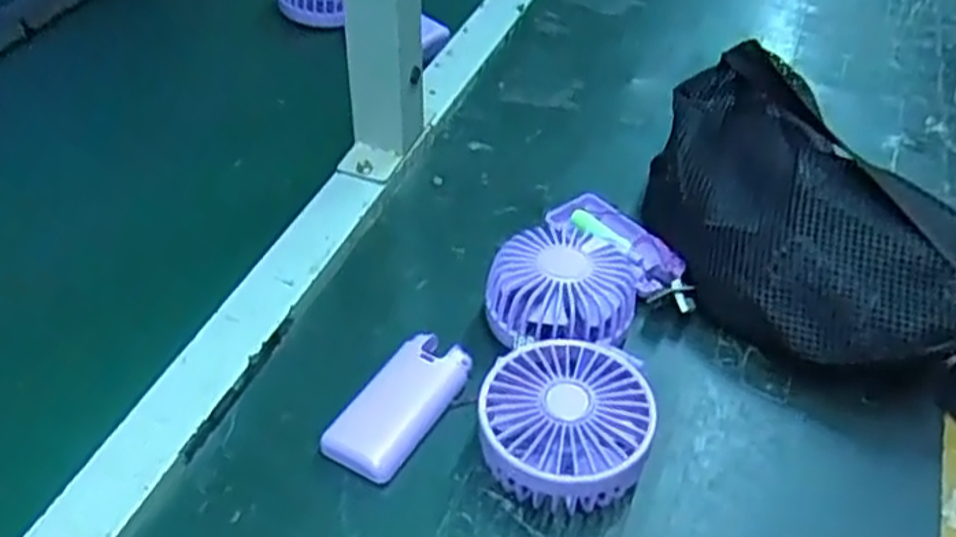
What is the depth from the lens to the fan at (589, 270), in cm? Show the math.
Edge pixels: (485, 288), (691, 288)
Physical size parallel to the image plane ≈ 12.5 cm
Size in pixels = 691 − 485 = 206 px
Focal length ≈ 840 px
Depth = focal length × physical size ÷ size in pixels = 840 × 12.5 ÷ 206 = 51.0 cm
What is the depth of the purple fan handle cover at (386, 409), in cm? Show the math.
Edge pixels: (457, 344), (355, 473)
Physical size parallel to the image plane ≈ 8.9 cm
Size in pixels = √((457 − 355)² + (473 − 344)²) = 164 px
Depth = focal length × physical size ÷ size in pixels = 840 × 8.9 ÷ 164 = 45.6 cm
